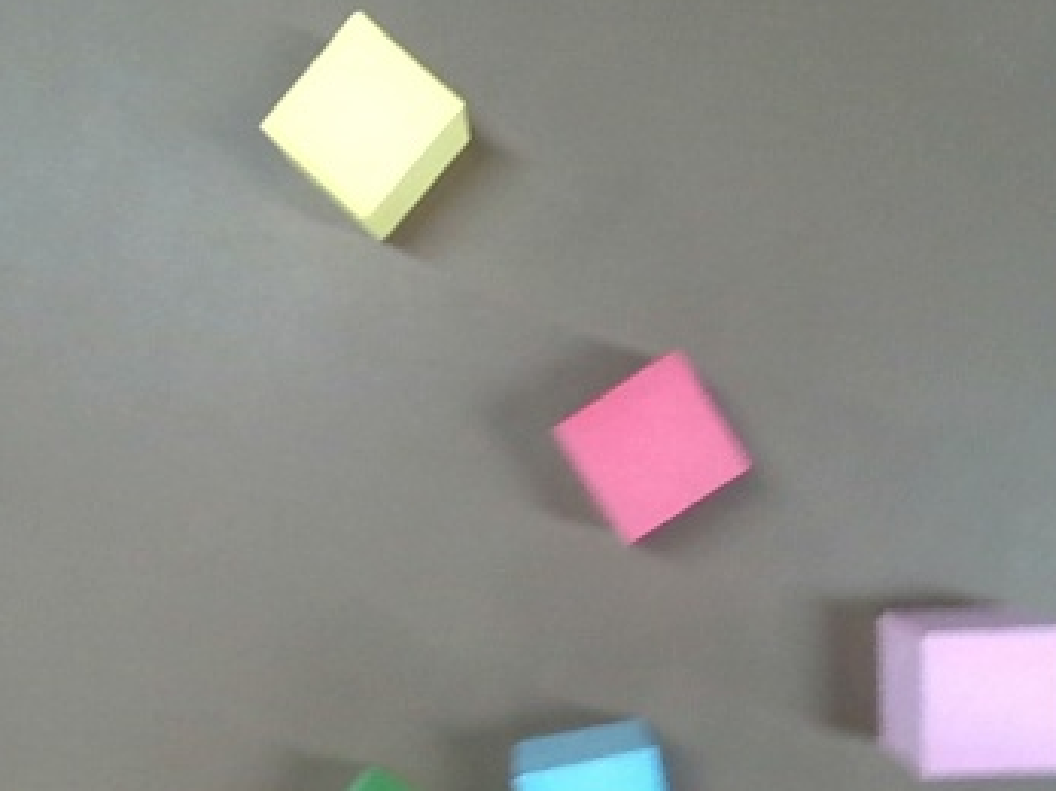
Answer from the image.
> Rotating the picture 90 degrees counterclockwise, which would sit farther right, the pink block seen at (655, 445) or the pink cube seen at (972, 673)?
the pink cube
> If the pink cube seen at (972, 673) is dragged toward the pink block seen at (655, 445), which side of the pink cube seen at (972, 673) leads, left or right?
left
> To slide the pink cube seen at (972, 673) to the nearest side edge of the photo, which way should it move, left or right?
right
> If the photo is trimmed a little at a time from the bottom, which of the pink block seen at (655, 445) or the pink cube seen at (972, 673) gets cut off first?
the pink cube
